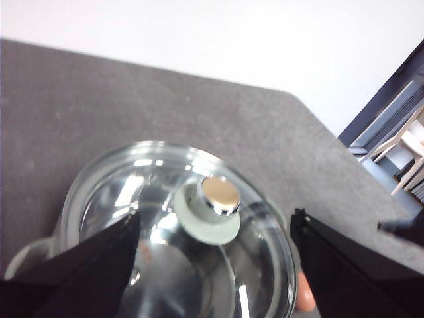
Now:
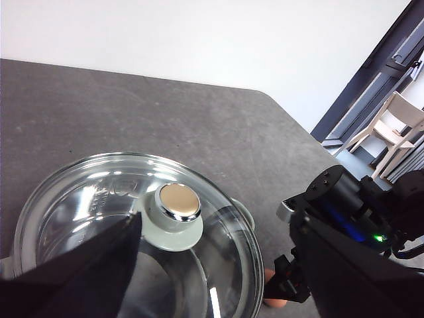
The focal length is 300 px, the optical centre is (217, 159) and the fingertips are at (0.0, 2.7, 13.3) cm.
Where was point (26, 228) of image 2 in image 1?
[71, 210]
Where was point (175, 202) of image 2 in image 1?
[217, 194]
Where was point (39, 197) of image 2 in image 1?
[82, 182]
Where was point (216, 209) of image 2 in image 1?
[249, 207]
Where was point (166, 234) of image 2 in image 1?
[203, 226]
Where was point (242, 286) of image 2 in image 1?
[273, 286]
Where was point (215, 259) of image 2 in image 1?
[245, 257]
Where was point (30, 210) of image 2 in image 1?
[75, 194]
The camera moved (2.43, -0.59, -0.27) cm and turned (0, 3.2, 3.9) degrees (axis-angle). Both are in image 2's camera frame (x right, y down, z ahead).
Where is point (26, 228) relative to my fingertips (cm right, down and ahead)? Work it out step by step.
In image 1: (71, 210)
Lens distortion: small
Corrected for the turn = (71, 210) rotated by (0, -3.2, -3.9) degrees = (54, 222)
Shift in x = 54 - 26 = 28 px
Pixels from centre = 54 - 217 = -163 px
Depth = (focal length * move right - pixels from centre * move ahead) / shift = (300 * 2.43 - (-163) * (-0.27)) / 28 = (729 - 44.01) / 28 = 684.99 / 28 = 24.5 cm
Right of the camera = (x - centre x) * depth / focal length = (26 - 217) * 24.5 / 300 = -15.6 cm
Down from the camera = (y - centre y) * depth / focal length = (228 - 159) * 24.5 / 300 = 5.6 cm
Offset = (right, down, depth) - fingertips = (-15.6, 5.6, 24.5) - (0.0, 2.7, 13.3) = (-15.6, 2.9, 11.2) cm
Would the fingertips close on that exact spot? no
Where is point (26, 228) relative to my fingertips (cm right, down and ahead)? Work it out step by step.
In image 1: (71, 210)
Lens distortion: small
Corrected for the turn = (71, 210) rotated by (0, -3.2, -3.9) degrees = (54, 222)
Shift in x = 54 - 26 = 28 px
Pixels from centre = 54 - 217 = -163 px
Depth = (focal length * move right - pixels from centre * move ahead) / shift = (300 * 2.43 - (-163) * (-0.27)) / 28 = (729 - 44.01) / 28 = 684.99 / 28 = 24.5 cm
Right of the camera: about -15.4 cm
Down from the camera: about 5.6 cm
Offset = (right, down, depth) - fingertips = (-15.4, 5.6, 24.5) - (0.0, 2.7, 13.3) = (-15.4, 2.9, 11.2) cm
Would the fingertips close on that exact spot? no
